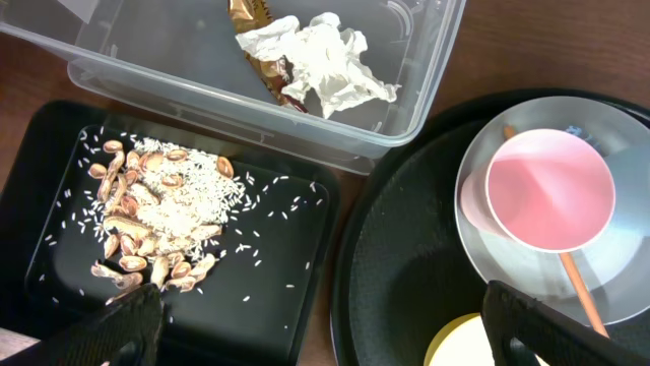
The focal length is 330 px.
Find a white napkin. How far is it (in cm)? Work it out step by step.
Pixel: (321, 50)
Edge pixels: (286, 94), (355, 32)
Size in the image = √((355 - 286)² + (94 - 32)²) = 93 px
Actual size ≈ 7.9 cm
Depth = focal length · actual size / size in the image = 330 · 7.9 / 93 = 28.0 cm
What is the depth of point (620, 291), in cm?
26.9
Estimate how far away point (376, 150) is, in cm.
27.1
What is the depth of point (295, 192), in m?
0.301
